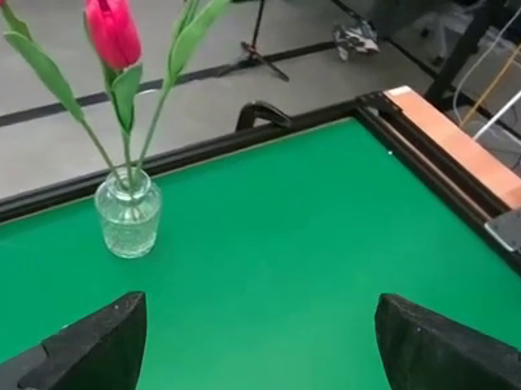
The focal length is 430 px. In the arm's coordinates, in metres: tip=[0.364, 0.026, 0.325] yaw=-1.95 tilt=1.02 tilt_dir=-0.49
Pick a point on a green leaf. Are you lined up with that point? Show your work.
Green leaf: at (41, 63)
Going straight down, the gripper lands: below the image
Error right in the image ≈ -0.121 m
Error up in the image ≈ 0.240 m
Image right, in the arm's axes = (cos(yaw), sin(yaw)) = (cos(-1.95), sin(-1.95)) = (-0.370, -0.929)
Image up, in the arm's axes = (-sin(yaw), cos(yaw)) = (0.929, -0.370)
Move = error right × image right + error up × image up = -0.121 × (-0.370, -0.929) + 0.240 × (0.929, -0.370) = (0.268, 0.024) m
Goal = tip + move = (0.364, 0.026) + (0.268, 0.024) = (0.632, 0.050) m
Distance to move = √(0.268² + 0.024²) = 0.269 m
Lined up (within 0.02 m)? 0.269 ≥ 0.02, so no
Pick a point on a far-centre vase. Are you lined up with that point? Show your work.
Far-centre vase: at (128, 200)
Going straight down, the gripper lands: below the image
Error right in the image ≈ -0.053 m
Error up in the image ≈ 0.249 m
Image right, in the arm's axes = (cos(yaw), sin(yaw)) = (cos(-1.95), sin(-1.95)) = (-0.370, -0.929)
Image up, in the arm's axes = (-sin(yaw), cos(yaw)) = (0.929, -0.370)
Move = error right × image right + error up × image up = -0.053 × (-0.370, -0.929) + 0.249 × (0.929, -0.370) = (0.251, -0.043) m
Goal = tip + move = (0.364, 0.026) + (0.251, -0.043) = (0.615, -0.017) m
Distance to move = √(0.251² + (-0.043)²) = 0.255 m
Lined up (within 0.02 m)? 0.255 ≥ 0.02, so no
